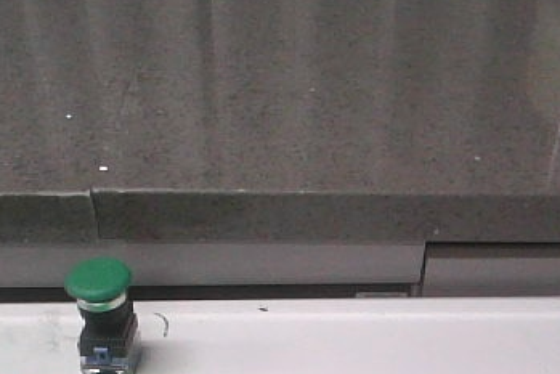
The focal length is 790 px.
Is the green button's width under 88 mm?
Yes.
